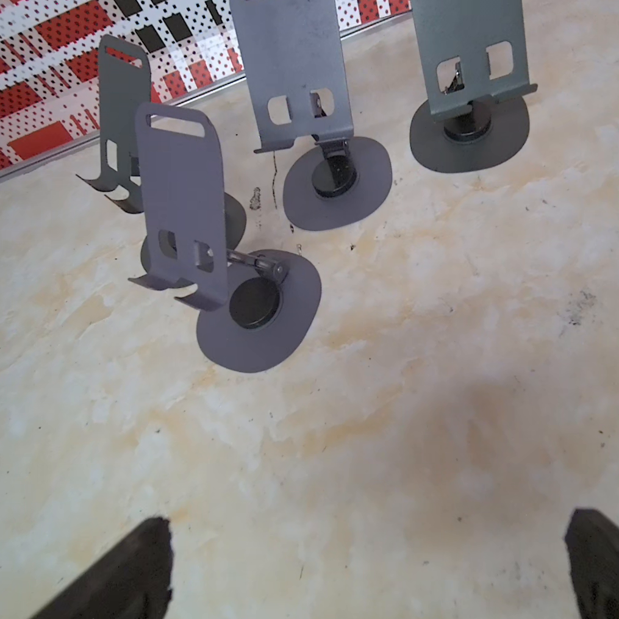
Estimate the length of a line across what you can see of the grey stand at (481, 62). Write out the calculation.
Real span ≈ 5.9 cm
Endpoints: (422, 64), (527, 62)
Apparent span = √((527 - 422)² + (64 - 62)²) = 105 px
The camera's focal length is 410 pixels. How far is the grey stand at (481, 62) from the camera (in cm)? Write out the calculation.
Depth = focal length × real span / apparent span = 410 × 5.9 / 105 = 23.0 cm
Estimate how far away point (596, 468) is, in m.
0.18
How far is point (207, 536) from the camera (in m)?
0.21
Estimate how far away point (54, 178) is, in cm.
39.3
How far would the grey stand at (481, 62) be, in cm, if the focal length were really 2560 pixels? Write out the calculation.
Depth = focal length × real span / apparent span = 2560 × 5.9 / 105 = 143.8 cm
